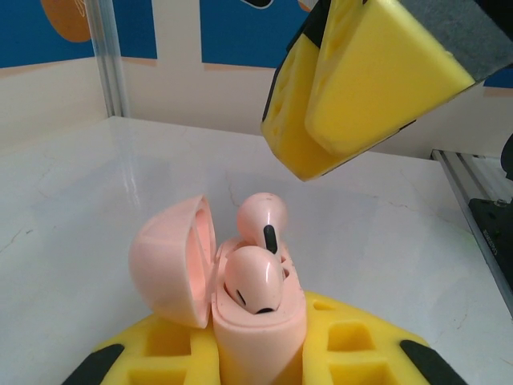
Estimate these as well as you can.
(1) To push the lid toward the tiny pale pink stemmed earbud @ (253, 277), which side of the lid does my hand go on, left or right, from the camera's view?
Solution: left
(2) If this image were projected onto a thin translucent screen, which side of the lid would the tiny pale pink stemmed earbud @ (253, 277) seem to be on, left or right, to someone standing beside the projector?
Solution: right
